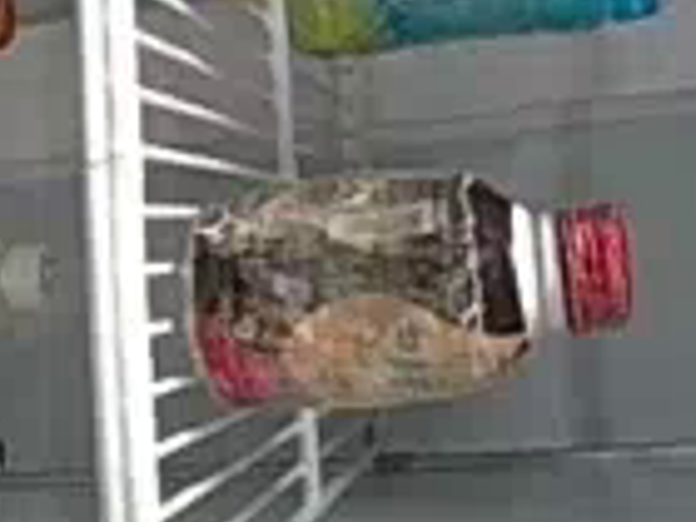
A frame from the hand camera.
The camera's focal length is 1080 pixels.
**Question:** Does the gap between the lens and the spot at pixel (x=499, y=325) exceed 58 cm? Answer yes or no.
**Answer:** no

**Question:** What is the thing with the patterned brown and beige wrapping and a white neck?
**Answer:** A bottle with a red cap

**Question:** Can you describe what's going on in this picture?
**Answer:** A bottle with a dark and tan label and a red cap appears sideways in front of a white wire rack. Behind it are plain grey surfaces, and part of a blue and yellow-green object shows at the top. The picture is quite blurry.

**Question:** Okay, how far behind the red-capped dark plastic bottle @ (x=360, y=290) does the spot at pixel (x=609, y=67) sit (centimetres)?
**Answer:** 28.6 cm

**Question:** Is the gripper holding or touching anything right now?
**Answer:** No gripper fingers can be seen in the photo, so nothing is visibly being held or touched.

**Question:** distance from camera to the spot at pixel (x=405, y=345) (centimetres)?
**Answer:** 30.9 cm

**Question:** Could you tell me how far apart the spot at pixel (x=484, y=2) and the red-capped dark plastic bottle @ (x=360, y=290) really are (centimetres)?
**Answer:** 19.0 cm

